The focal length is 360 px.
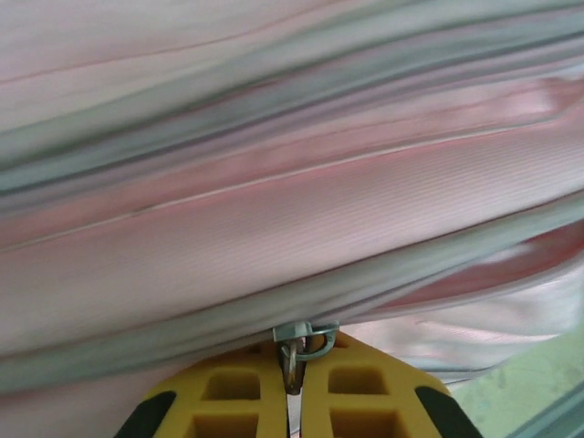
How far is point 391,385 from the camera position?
0.063m

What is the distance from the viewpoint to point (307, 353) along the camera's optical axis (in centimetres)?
7.5

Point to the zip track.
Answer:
(438,270)

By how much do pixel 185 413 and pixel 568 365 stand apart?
17.39 inches

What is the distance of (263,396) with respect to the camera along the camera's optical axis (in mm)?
61

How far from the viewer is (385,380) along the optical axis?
0.065 metres

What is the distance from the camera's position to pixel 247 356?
0.247ft

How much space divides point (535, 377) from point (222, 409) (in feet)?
1.269

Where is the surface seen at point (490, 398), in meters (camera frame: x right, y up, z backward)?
(0.174, -0.154, -0.305)

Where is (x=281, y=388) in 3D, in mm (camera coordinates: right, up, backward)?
(-1, -30, -64)

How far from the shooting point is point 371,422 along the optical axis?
59 mm

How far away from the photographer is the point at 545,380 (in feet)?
1.115

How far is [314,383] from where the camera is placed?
0.212ft
